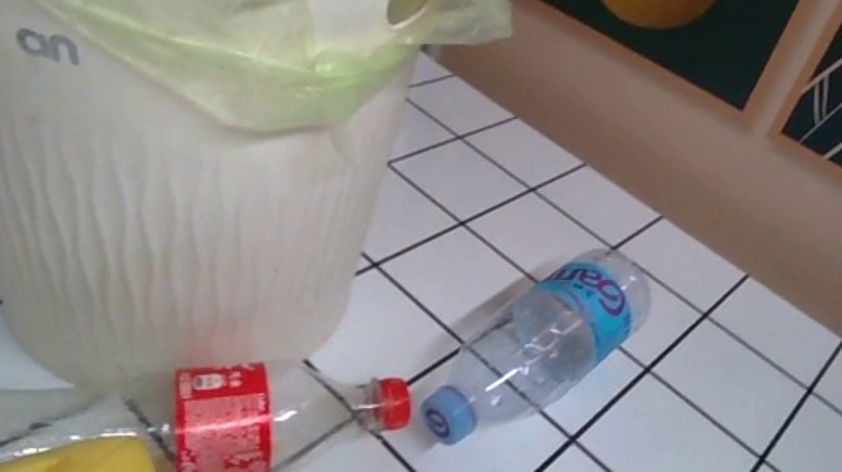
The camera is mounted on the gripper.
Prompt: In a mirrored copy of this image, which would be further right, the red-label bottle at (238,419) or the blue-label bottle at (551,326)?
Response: the red-label bottle

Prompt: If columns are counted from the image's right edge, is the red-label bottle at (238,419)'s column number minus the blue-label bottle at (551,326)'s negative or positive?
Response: positive

